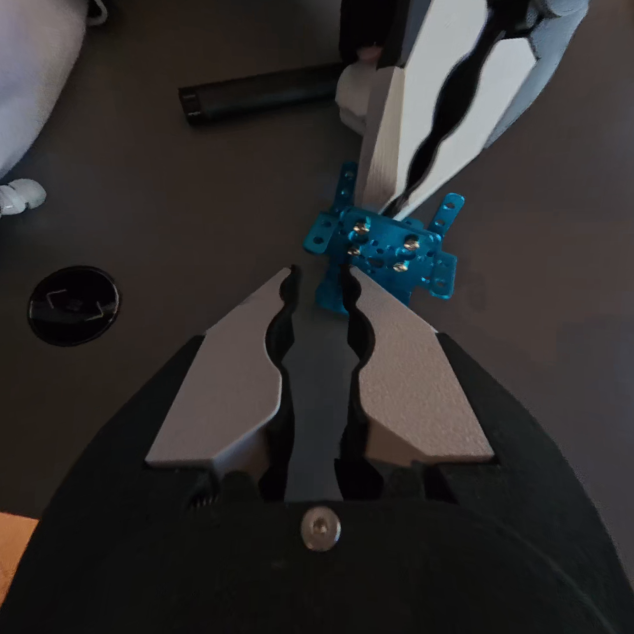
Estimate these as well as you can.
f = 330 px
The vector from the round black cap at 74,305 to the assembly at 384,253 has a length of 0.13 metres.
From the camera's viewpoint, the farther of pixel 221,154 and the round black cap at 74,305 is pixel 221,154.
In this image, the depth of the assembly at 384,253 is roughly 0.14 metres.
